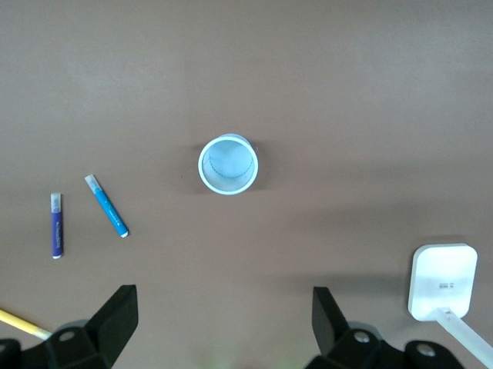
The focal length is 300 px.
> Would you say the end effector should go up or down, in its camera view, to point directly at the light blue cup?
Up.
> Give me the side offset to the light blue cup, measured from the fingertips. (Unit: centimetres) Write numbers in words.
Two centimetres left.
> Distance the end effector must still advance to draw even with the light blue cup in centimetres? Write numbers in words.
Thirty-eight centimetres.
